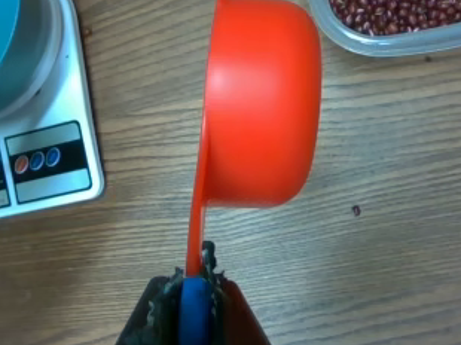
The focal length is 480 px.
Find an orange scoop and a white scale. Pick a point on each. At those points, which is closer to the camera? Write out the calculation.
Orange scoop: pixel (262, 82), depth ~ 11.3 cm
White scale: pixel (37, 137), depth ~ 38.7 cm
Comparison: 11.3 < 38.7
Answer: orange scoop
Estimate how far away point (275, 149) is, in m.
0.11
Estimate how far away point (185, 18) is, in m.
0.39
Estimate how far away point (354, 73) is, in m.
0.36
